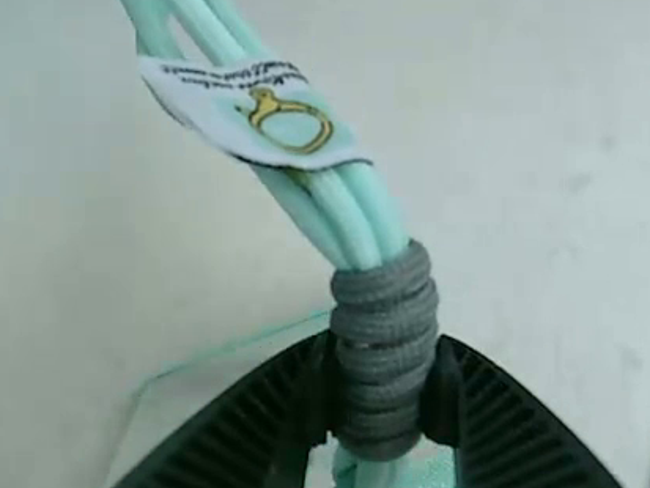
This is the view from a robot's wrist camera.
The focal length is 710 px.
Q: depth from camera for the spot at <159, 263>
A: 38.9 centimeters.
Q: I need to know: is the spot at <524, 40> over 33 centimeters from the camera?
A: Yes.
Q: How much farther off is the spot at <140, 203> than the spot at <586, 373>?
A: 5.9 centimeters.
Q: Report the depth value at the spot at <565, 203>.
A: 37.5 centimeters.
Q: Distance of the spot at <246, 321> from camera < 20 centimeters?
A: No.
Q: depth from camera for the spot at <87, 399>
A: 36.7 centimeters.
